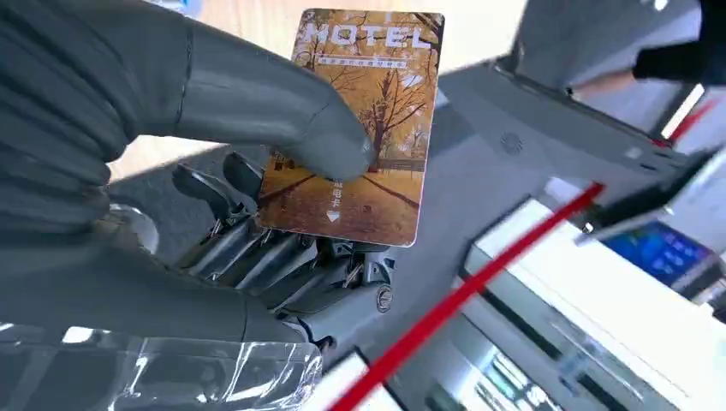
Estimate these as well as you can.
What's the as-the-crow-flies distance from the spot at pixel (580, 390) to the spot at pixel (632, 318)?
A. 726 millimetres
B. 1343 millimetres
A
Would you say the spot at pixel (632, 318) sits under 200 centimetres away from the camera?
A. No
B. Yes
A
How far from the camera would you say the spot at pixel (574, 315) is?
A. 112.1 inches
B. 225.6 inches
A
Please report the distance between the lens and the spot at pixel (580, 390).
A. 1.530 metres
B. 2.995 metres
B
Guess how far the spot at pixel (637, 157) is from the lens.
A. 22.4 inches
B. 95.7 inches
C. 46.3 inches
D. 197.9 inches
C
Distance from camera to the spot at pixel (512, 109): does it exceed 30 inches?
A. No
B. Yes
B
